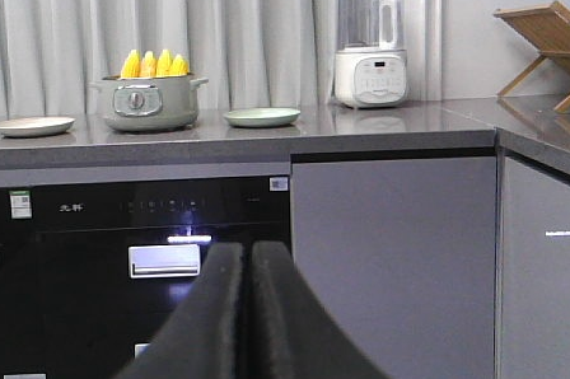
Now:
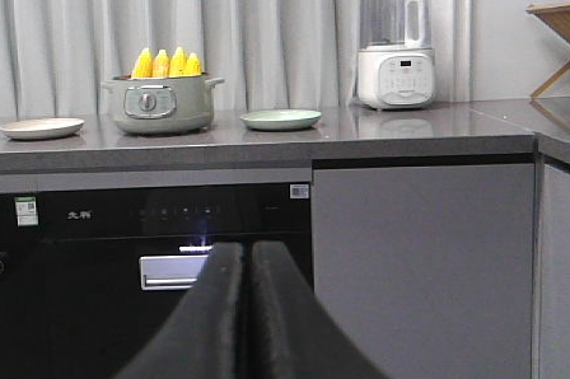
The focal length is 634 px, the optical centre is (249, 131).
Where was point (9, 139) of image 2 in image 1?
[2, 136]
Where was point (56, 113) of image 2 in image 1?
[46, 112]
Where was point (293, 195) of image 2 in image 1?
[272, 187]
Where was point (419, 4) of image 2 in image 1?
[392, 8]
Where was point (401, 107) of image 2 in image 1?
[376, 105]
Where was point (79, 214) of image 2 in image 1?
[71, 207]
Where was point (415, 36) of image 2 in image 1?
[389, 38]
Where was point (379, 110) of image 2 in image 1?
[355, 108]
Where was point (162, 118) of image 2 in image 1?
[149, 116]
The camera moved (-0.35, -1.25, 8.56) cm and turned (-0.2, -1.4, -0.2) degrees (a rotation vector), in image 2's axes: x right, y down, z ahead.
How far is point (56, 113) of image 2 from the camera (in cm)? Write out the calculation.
In image 1: (46, 112)
Lens distortion: small
With the camera's turn undone = (46, 112) rotated by (0.2, 1.4, 0.2) degrees = (63, 109)
Disparity in x = 63 - 56 = 7 px, too small to triangulate
Depth ≈ 200.1 cm
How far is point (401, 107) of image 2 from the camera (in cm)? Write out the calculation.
In image 1: (376, 105)
Lens distortion: small
With the camera's turn undone = (376, 105) rotated by (0.2, 1.4, 0.2) degrees = (392, 103)
Disparity in x = 392 - 401 = -9 px, too small to triangulate
Depth ≈ 173.7 cm
